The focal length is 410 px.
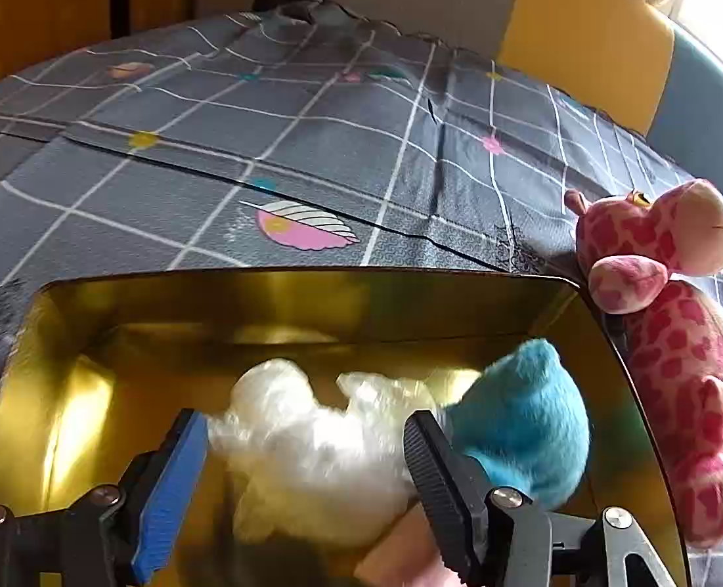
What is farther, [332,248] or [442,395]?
[332,248]

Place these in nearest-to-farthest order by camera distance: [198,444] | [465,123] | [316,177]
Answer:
[198,444], [316,177], [465,123]

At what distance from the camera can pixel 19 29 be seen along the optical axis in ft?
1.395

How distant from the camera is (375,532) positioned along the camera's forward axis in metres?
0.124

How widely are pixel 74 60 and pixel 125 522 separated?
63.5 centimetres

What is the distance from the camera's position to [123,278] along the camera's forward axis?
0.494 ft

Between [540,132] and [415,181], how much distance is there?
0.954 ft

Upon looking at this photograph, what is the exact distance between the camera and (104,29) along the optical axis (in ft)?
2.133

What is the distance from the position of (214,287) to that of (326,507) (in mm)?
102

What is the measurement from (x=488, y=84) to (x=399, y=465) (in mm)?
582

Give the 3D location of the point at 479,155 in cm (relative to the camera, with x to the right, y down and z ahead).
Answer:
(13.0, -14.7, 40.5)

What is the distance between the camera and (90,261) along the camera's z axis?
20.8 centimetres

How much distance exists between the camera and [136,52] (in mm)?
432

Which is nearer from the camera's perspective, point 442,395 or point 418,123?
point 442,395

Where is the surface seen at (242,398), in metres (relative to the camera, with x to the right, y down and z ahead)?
(-0.040, 0.036, 0.130)

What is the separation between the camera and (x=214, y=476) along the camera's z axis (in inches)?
5.87

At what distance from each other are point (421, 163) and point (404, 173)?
0.103 ft

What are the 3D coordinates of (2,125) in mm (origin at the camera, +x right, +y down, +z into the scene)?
(-389, -199, 286)

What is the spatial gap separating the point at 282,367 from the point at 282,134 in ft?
0.860

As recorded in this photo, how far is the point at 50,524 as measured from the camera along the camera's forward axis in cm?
5.6

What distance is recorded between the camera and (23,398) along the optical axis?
11.5 cm

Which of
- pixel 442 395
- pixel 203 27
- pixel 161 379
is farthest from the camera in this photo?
pixel 203 27

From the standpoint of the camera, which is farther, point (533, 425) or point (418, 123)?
point (418, 123)
